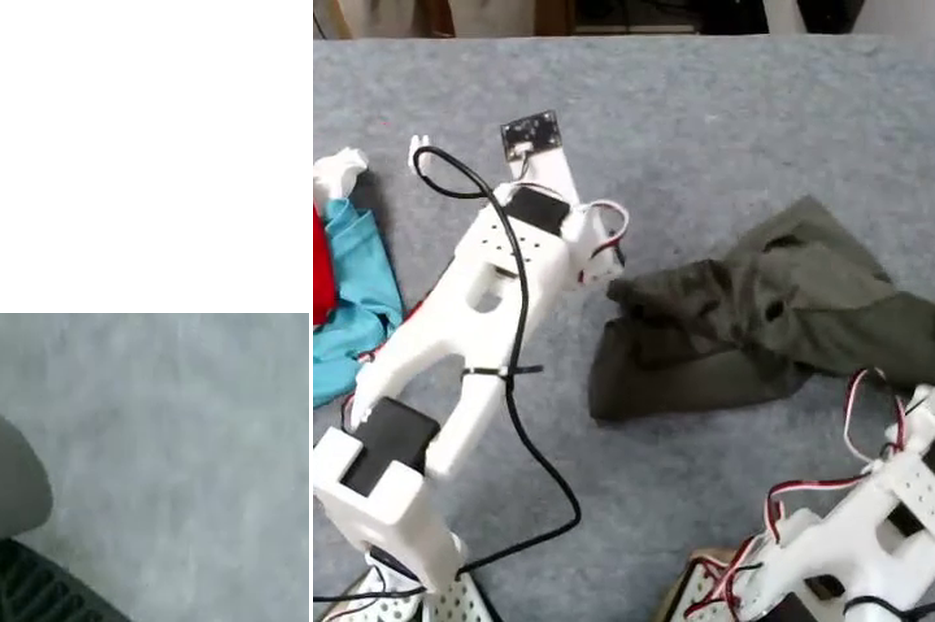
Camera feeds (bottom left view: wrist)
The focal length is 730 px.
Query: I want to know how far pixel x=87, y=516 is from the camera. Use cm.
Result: Somewhere near 20.2 centimeters.
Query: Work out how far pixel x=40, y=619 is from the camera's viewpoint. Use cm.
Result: 11.0 centimeters.
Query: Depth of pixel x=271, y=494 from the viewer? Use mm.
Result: The camera is 241 millimeters from pixel x=271, y=494.
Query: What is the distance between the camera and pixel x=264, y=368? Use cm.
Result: Estimated at 25.1 centimeters.
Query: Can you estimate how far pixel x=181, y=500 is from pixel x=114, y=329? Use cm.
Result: approx 5.5 centimeters
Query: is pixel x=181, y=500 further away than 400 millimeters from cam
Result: no
